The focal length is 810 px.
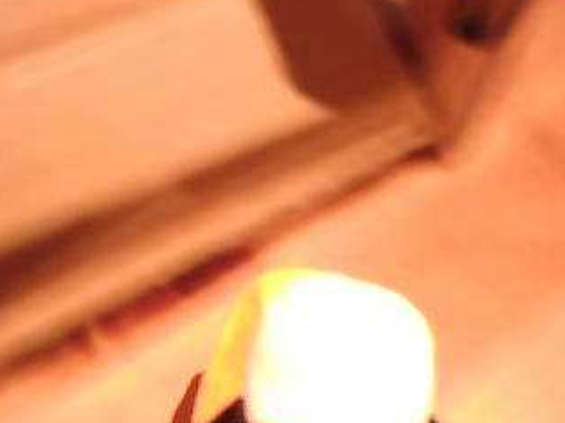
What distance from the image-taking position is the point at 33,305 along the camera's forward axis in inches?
6.79

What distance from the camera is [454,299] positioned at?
7.50 inches

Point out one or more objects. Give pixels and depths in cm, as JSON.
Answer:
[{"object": "footbag", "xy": [326, 398], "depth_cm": 10.2}]

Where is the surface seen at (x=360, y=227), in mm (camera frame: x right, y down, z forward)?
(19, 4, 198)

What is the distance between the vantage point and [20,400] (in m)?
0.161

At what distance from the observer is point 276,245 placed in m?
0.191

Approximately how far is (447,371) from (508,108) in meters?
0.086

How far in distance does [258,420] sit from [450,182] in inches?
4.75

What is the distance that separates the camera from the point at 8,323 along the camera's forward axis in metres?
0.170

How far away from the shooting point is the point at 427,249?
0.197 m

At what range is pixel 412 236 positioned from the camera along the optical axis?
199mm

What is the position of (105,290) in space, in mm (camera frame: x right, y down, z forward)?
(-39, 17, 177)

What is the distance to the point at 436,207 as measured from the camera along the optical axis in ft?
0.673
